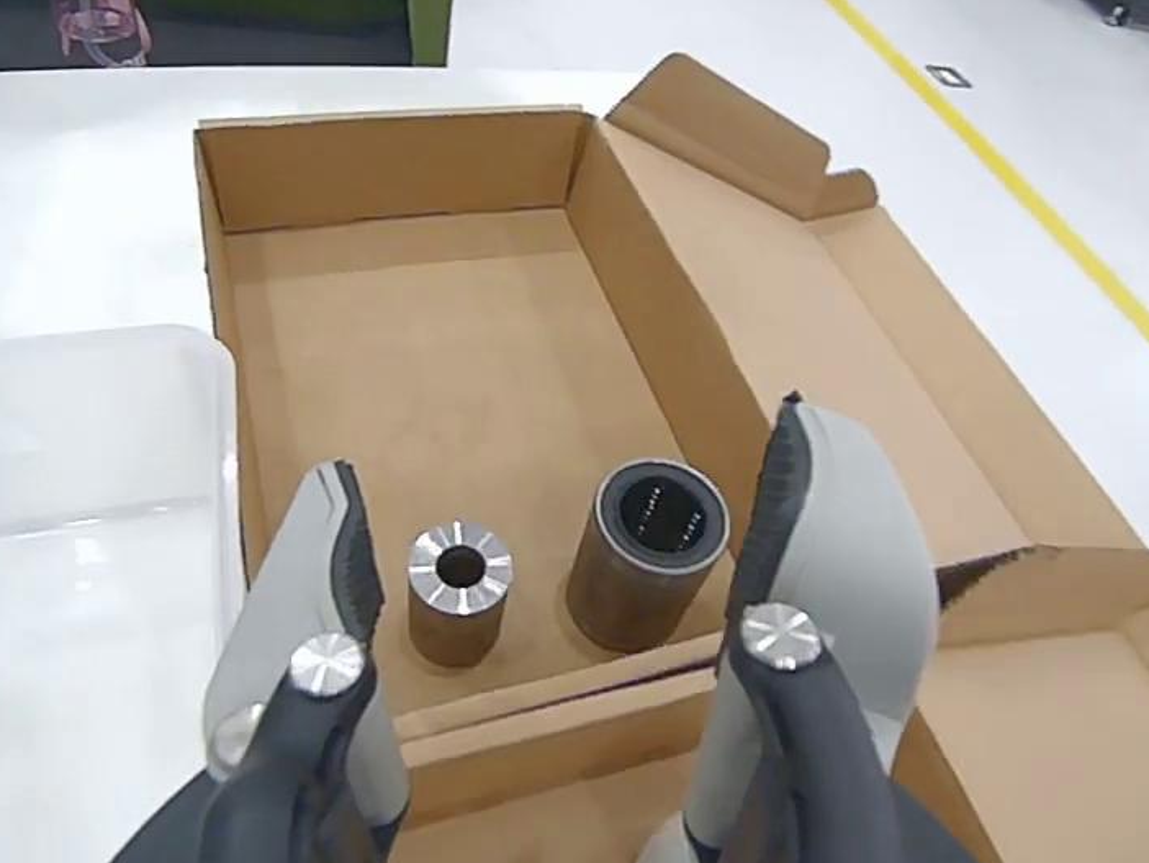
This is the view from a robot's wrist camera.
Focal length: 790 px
(1) The silver-faced bushing — how wide is it in reality?
1) 2.1 cm
2) 1.3 cm
3) 3.6 cm
Solution: 3
(2) Give me a length estimate for the silver-faced bushing.
1) 6.0 cm
2) 12.8 cm
Solution: 1
(3) distance camera the silver-faced bushing
1) 28.4 cm
2) 16.7 cm
Solution: 1
